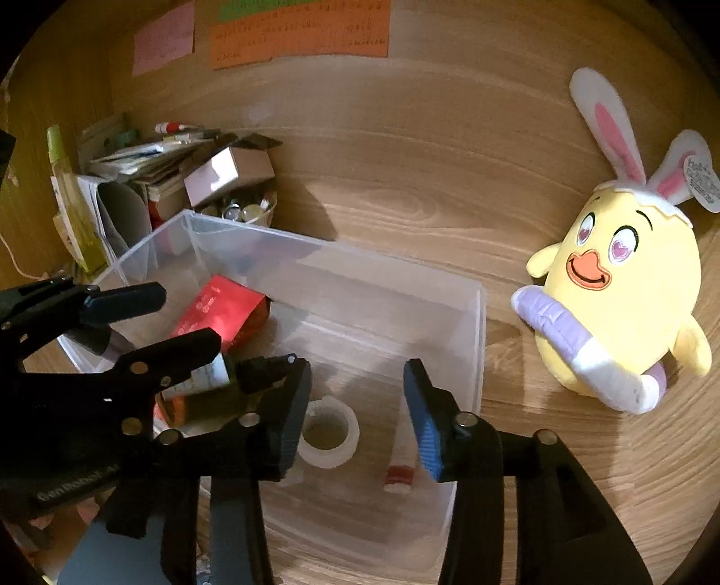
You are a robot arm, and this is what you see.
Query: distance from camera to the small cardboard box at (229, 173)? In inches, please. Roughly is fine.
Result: roughly 9 in
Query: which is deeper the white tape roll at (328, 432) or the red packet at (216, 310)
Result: the red packet
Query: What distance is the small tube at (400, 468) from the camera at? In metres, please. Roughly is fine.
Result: roughly 0.13 m
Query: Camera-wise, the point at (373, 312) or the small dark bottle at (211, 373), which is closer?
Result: the small dark bottle at (211, 373)
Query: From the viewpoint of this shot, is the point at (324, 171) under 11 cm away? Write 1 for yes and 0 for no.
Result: 0
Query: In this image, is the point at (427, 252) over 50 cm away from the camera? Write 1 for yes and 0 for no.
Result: 0
